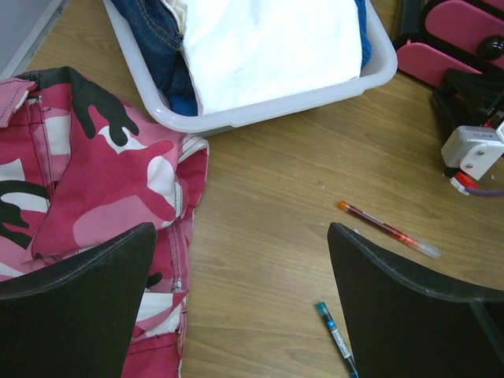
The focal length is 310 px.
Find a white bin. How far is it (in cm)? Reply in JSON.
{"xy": [379, 71], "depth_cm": 31.9}
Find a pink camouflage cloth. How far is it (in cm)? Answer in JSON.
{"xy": [90, 171], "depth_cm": 25.6}
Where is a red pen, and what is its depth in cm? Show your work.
Position in the image: (429, 250)
Edge pixels: (339, 205), (439, 255)
Span in the image = sqrt((439 - 339)^2 + (255 - 205)^2) = 112 px
Actual span ≈ 14.3 cm
Distance from the camera = focal length * actual span / span in the image = 310 * 14.3 / 112 = 39.6 cm
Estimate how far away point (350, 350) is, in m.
0.33
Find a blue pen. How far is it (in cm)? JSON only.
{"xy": [324, 313], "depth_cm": 33.1}
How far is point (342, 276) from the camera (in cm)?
12.7
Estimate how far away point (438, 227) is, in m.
0.40
